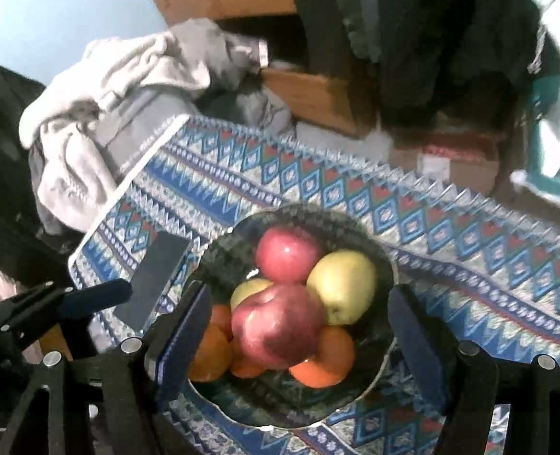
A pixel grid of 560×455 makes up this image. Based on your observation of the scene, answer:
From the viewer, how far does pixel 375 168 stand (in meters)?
0.35

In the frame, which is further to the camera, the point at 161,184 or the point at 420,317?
the point at 161,184

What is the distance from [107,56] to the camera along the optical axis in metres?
0.48

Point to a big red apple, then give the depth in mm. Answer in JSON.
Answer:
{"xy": [277, 324], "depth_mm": 204}

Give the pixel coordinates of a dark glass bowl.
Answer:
[381, 264]

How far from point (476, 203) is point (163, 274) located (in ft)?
1.36

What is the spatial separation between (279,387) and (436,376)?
0.26 m

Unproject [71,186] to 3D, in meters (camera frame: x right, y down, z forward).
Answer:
(-0.384, -0.069, 0.439)

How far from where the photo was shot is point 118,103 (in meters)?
0.47

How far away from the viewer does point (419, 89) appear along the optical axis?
426mm

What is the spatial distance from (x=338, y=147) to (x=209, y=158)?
0.52 metres

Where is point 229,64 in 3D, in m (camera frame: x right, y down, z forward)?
(-0.143, -0.440, 0.710)

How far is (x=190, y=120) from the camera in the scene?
0.54 m

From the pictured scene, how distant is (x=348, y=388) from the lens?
9.43 inches

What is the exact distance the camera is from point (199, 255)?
41.2 cm

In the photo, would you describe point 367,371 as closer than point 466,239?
Yes

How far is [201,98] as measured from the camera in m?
0.75

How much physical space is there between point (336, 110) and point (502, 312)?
0.71 m

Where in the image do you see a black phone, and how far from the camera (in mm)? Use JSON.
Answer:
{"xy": [157, 276], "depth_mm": 401}

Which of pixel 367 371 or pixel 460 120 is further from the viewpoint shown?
pixel 460 120
